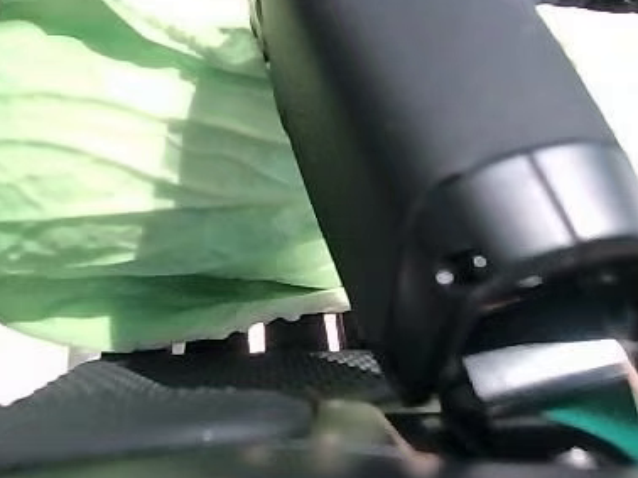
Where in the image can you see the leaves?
[39,184]

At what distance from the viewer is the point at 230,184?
0.091 m

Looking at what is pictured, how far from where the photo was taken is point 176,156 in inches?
3.56

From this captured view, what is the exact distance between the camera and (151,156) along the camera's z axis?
3.56 inches

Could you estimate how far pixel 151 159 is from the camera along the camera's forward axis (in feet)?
0.297
